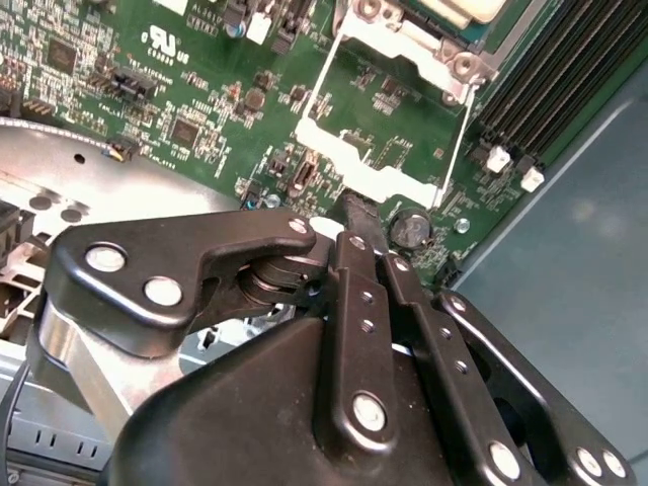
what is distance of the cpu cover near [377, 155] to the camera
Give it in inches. 7.7 in
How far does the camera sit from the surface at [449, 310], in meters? 0.116 m
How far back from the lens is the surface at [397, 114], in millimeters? 184 mm
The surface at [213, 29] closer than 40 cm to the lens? yes
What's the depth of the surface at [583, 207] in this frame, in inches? 6.7 in
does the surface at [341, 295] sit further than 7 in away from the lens no
